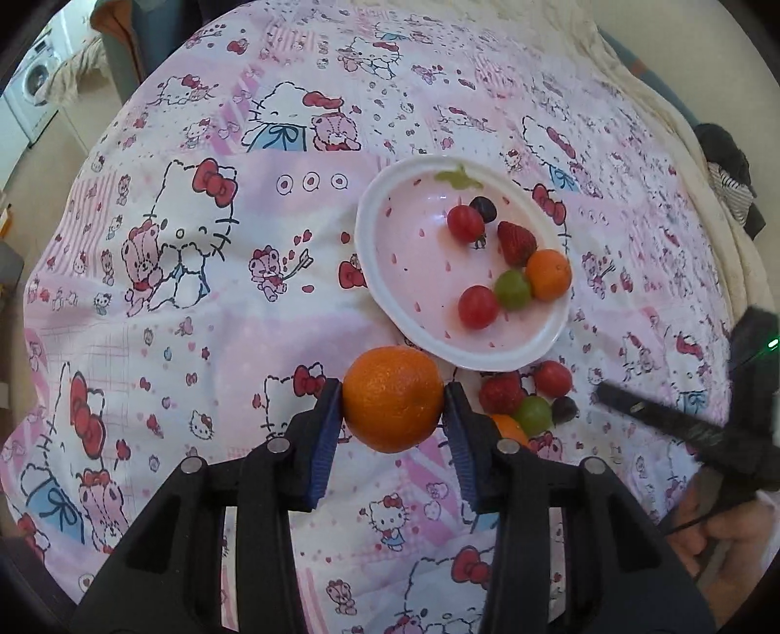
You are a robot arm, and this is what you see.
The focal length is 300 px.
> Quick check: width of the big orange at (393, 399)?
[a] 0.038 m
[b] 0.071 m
[a]
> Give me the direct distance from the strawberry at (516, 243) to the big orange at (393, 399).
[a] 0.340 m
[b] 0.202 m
[b]
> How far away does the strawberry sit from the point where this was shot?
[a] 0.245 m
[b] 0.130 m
[a]
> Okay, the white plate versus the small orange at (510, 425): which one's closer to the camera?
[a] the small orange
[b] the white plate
[a]
